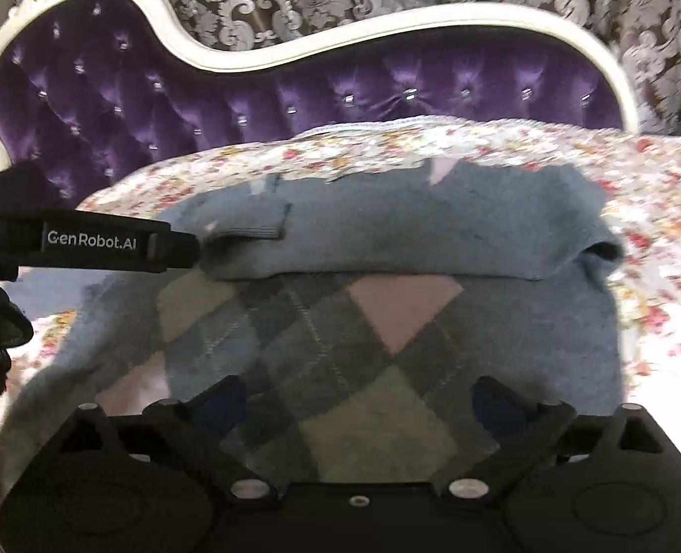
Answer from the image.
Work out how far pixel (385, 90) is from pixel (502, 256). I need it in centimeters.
38.9
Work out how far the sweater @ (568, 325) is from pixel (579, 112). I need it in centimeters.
46.4
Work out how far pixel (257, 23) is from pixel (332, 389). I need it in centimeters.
61.8
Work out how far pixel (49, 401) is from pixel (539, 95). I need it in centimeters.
65.7
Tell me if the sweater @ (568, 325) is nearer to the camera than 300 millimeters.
Yes
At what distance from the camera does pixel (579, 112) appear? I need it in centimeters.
44.2
